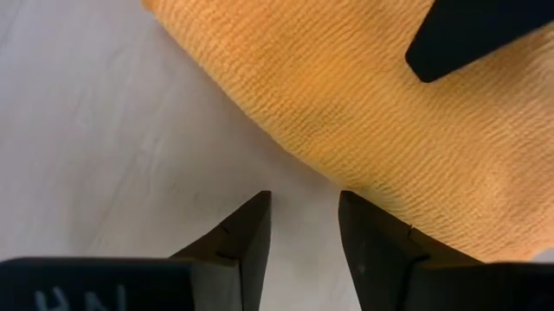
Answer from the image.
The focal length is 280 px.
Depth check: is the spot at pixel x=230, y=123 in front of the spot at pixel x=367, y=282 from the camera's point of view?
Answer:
No
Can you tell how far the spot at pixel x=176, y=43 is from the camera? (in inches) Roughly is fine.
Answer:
I'd say 4 inches.
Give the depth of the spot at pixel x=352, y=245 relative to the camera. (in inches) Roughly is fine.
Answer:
Estimated at 4 inches.
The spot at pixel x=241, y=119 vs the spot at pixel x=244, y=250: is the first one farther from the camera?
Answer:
Yes
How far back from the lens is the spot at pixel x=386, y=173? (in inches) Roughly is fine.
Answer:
That's 4 inches.
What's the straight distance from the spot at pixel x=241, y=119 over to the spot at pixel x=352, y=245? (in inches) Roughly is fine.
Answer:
roughly 2 inches
